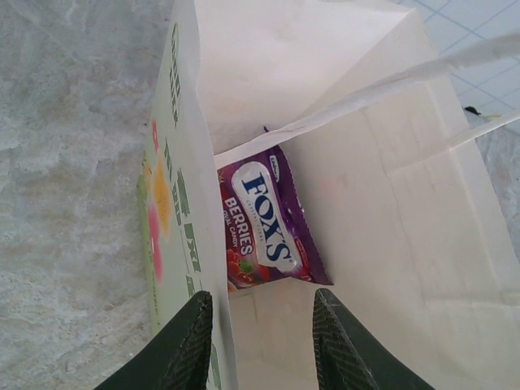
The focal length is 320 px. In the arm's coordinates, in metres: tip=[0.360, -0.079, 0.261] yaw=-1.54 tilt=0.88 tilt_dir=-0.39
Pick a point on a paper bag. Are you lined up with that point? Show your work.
Paper bag: pixel (390, 203)
Where the gripper would land if lowered vertically: (152, 299)
Offset right in the picture ≈ 0.096 m
Offset up in the picture ≈ 0.052 m
Picture right, in the arm's axes = (cos(yaw), sin(yaw)) = (cos(-1.54), sin(-1.54)) = (0.031, -1.000)
Picture up, in the arm's axes = (-sin(yaw), cos(yaw)) = (1.000, 0.031)
Move = offset right · picture right + offset up · picture up = 0.096 · (0.031, -1.000) + 0.052 · (1.000, 0.031) = (0.055, -0.094) m
Target = tip + move = (0.360, -0.079) + (0.055, -0.094) = (0.415, -0.173) m
Length of the move = √(0.055² + (-0.094)²) = 0.109 m
Lined up (within 0.02 m)? 0.109 ≥ 0.02, so no
